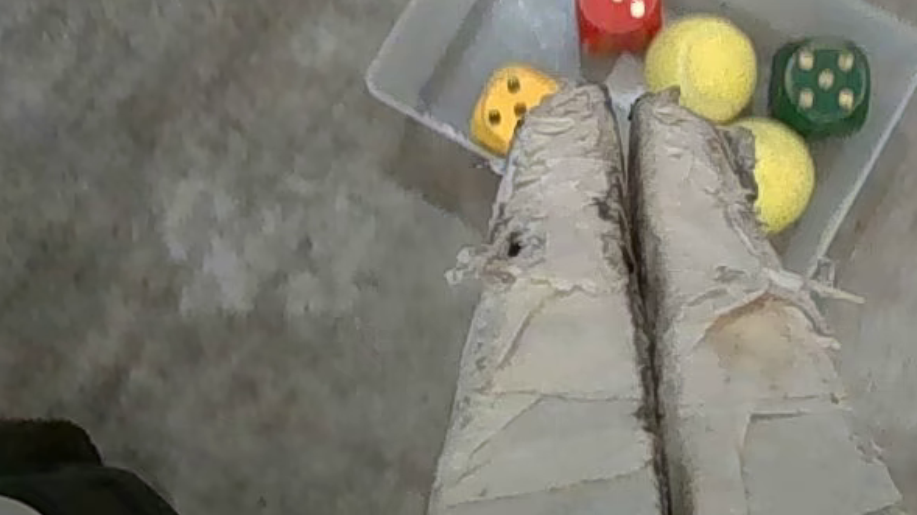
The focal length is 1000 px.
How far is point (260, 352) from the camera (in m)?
0.613
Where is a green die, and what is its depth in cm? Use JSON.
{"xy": [818, 92], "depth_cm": 55.7}
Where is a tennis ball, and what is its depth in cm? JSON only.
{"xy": [699, 61], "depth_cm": 55.9}
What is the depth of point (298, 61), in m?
0.637
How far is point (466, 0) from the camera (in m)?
0.634
